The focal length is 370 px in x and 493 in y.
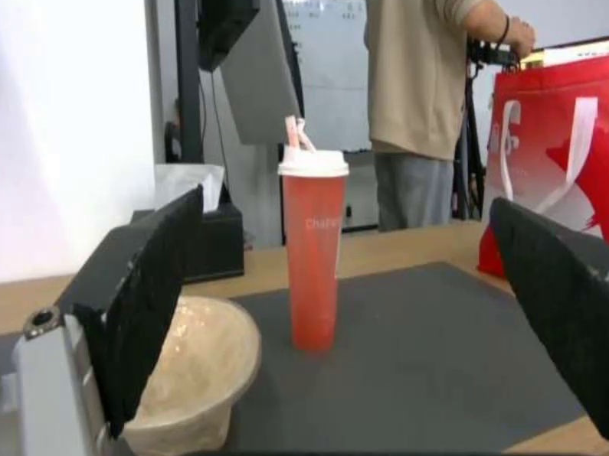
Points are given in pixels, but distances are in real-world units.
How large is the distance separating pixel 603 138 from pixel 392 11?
872 mm

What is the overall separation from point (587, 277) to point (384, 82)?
1.257 metres

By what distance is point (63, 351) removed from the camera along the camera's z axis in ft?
0.234

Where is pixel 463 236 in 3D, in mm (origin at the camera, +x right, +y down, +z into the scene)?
(390, 16, 902)

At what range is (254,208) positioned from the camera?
298.1cm

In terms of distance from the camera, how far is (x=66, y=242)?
0.747m

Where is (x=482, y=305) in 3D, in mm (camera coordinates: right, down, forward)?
(278, 91, 572)

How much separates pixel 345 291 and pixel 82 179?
1.778ft

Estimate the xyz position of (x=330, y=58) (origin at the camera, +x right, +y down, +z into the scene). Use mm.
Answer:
(205, -1006, 2899)

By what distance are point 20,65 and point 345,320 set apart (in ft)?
2.245

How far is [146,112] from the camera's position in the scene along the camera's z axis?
0.760 meters

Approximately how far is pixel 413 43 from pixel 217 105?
1883 mm

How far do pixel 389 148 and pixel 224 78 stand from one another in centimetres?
105.1

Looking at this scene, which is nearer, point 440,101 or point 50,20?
point 50,20

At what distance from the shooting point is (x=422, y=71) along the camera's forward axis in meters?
1.192

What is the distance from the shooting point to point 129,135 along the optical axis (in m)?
0.756

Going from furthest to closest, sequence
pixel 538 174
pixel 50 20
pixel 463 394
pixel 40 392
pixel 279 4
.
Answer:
pixel 279 4 → pixel 50 20 → pixel 538 174 → pixel 463 394 → pixel 40 392

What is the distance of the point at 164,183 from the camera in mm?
688

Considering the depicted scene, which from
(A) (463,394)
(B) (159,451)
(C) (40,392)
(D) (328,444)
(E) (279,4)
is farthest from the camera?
(E) (279,4)

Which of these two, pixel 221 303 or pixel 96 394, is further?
pixel 221 303

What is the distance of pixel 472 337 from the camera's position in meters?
0.493

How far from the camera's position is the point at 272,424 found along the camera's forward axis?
14.51 inches

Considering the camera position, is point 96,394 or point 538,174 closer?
point 96,394
